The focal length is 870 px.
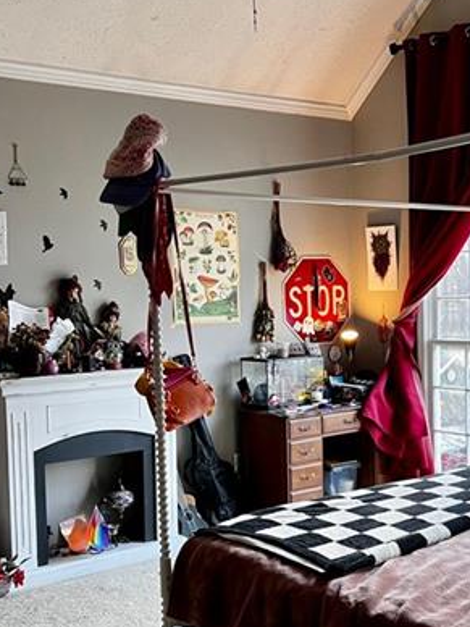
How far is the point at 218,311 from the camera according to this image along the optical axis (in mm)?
5428

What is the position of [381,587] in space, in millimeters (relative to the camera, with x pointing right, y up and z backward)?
(377, -703, -2185)

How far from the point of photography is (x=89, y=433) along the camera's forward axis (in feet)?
15.2

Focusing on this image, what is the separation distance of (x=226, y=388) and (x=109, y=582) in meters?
1.49

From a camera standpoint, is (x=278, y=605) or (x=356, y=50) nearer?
(x=278, y=605)

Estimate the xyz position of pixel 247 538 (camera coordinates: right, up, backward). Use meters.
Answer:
(0.04, -0.68, -2.60)

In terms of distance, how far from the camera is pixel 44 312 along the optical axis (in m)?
4.65

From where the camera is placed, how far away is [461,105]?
501 cm

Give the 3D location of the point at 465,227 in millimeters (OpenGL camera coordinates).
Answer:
(1346, 502, -5049)

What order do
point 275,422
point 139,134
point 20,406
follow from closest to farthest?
point 139,134 → point 20,406 → point 275,422

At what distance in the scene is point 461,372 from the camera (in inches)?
210

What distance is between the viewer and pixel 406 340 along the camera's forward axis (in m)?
5.46

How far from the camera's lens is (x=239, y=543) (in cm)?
261

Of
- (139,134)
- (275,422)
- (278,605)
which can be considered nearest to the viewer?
(278,605)

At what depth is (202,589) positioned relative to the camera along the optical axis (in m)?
2.59

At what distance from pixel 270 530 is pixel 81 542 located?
2.34m

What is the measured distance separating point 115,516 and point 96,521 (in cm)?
14

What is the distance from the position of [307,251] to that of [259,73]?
117 centimetres

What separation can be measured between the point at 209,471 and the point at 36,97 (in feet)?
7.51

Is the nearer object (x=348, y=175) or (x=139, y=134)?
(x=139, y=134)

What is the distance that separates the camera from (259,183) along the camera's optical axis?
5637 millimetres

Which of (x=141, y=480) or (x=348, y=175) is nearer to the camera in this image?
(x=141, y=480)

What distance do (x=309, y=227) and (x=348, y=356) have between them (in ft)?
2.99
